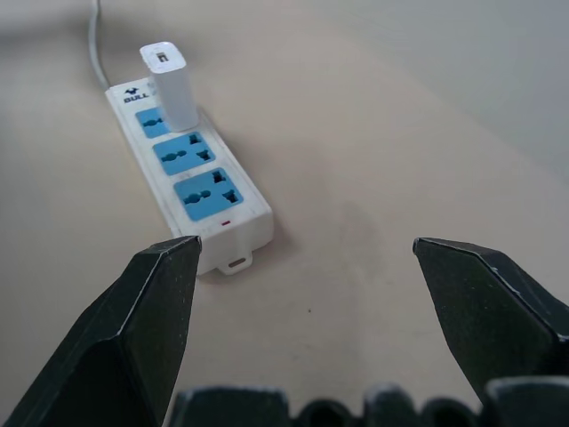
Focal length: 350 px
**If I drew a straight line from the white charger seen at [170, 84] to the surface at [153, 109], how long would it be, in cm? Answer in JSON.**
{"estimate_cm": 5}

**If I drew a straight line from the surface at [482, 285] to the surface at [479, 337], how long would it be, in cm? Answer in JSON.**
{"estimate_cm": 1}

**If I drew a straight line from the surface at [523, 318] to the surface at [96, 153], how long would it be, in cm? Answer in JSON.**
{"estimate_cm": 29}

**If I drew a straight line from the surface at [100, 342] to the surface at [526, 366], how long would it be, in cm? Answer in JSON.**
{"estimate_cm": 7}

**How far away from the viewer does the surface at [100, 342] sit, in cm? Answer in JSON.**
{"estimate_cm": 6}

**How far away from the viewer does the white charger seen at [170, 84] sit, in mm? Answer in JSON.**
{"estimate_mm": 223}

